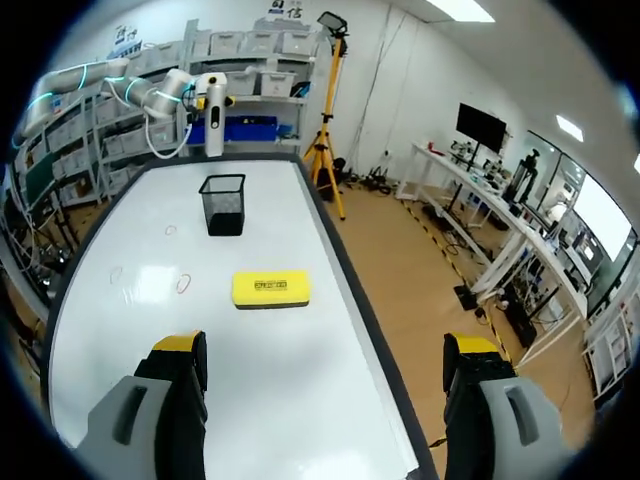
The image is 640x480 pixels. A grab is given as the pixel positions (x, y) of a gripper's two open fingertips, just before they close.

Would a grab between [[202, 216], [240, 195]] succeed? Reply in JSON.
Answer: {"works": false, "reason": "finger_hits_object"}

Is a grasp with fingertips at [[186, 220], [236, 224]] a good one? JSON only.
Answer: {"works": false, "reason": "misses"}

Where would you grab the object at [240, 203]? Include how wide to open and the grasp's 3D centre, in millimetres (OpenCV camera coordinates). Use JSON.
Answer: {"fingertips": [[201, 199], [247, 196]], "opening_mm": 90, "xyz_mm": [-186, -86, 350]}

